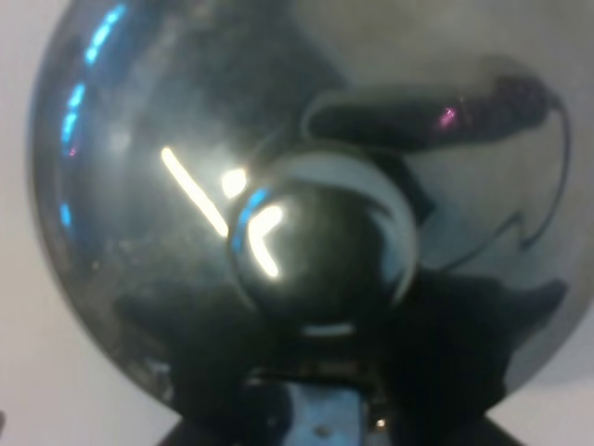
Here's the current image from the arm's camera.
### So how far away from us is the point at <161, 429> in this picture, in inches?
around 7.1 in

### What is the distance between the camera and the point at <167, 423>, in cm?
around 18.0 cm

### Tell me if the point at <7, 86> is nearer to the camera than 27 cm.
yes

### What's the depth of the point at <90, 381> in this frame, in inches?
around 7.0 in

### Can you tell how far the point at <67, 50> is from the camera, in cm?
around 16.0 cm

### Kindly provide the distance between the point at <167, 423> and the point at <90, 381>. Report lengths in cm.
around 2.7 cm

